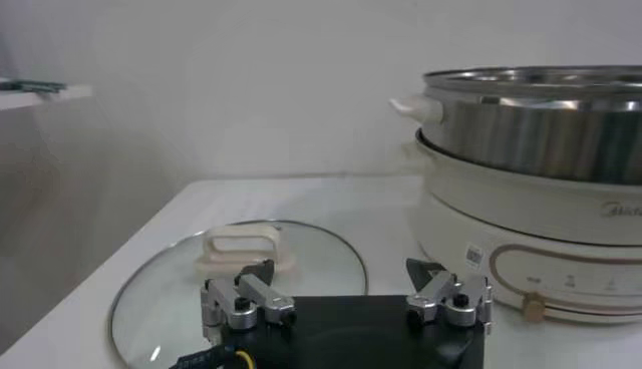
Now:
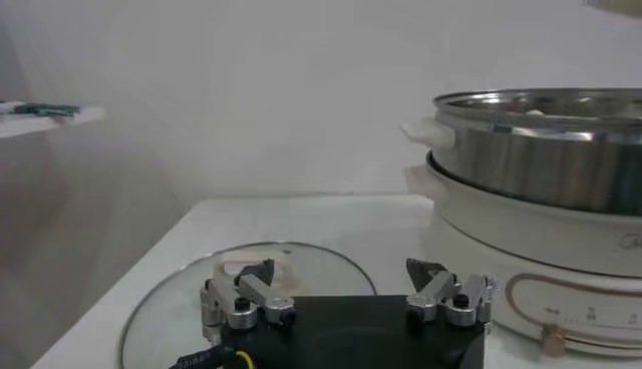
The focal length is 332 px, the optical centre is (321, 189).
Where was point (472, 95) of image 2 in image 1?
[463, 72]
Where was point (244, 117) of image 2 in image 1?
[234, 97]
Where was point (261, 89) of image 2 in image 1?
[252, 68]
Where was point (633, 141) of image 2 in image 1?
[618, 109]
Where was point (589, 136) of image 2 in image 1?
[574, 105]
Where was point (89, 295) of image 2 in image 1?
[81, 277]
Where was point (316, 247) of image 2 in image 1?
[306, 225]
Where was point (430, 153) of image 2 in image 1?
[420, 130]
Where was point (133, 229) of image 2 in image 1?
[124, 210]
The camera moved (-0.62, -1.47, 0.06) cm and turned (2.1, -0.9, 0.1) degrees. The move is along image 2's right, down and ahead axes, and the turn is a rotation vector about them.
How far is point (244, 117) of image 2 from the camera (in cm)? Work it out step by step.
In image 1: (234, 97)
Lens distortion: small
With the camera's turn undone = (234, 97) rotated by (-2.1, 0.9, -0.1) degrees = (240, 110)
Disparity in y = 110 − 117 = -7 px, too small to triangulate
Depth ≈ 66.6 cm
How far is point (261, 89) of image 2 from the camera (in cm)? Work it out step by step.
In image 1: (252, 68)
Lens distortion: small
With the camera's turn undone = (252, 68) rotated by (-2.1, 0.9, -0.1) degrees = (258, 82)
Disparity in y = 82 − 89 = -7 px, too small to triangulate
Depth ≈ 64.6 cm
